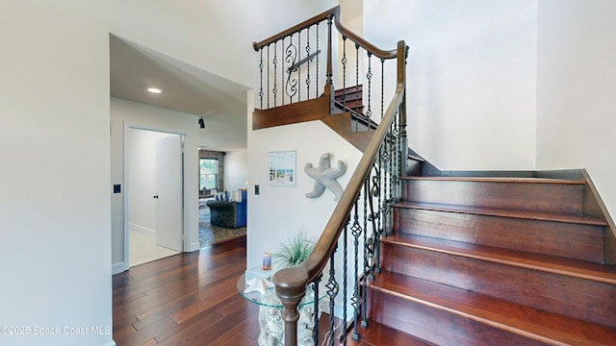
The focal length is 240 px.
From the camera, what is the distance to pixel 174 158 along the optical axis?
4.21 m

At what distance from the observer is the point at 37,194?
1.55 metres

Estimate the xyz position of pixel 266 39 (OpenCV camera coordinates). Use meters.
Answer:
(-0.50, -1.58, 2.86)

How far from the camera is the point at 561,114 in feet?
5.43

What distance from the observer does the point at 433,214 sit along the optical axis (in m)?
1.49

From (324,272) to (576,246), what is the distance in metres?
1.84

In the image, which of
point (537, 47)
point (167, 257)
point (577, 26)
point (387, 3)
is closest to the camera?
point (577, 26)

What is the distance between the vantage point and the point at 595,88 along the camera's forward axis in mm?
1245

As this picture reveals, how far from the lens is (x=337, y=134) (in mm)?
2348

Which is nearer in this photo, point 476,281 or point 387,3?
point 476,281

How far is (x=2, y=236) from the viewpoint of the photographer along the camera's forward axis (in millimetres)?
1443

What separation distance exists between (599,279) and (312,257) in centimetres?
114

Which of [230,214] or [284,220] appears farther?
[230,214]

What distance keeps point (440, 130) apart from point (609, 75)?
1.47 meters

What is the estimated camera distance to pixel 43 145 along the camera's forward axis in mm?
1569

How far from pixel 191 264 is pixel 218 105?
242cm

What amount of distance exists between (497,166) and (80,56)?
358 centimetres

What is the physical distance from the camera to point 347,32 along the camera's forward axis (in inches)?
85.8

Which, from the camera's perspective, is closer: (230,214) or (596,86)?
(596,86)

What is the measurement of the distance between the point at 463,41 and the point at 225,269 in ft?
13.1

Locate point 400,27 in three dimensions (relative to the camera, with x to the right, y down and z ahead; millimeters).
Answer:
(1131, -1776, 2932)

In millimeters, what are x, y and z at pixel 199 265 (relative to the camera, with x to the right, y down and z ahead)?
(-1597, 1370, 3551)

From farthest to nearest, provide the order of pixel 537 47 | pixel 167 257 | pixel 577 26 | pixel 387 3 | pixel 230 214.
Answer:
pixel 230 214
pixel 167 257
pixel 387 3
pixel 537 47
pixel 577 26
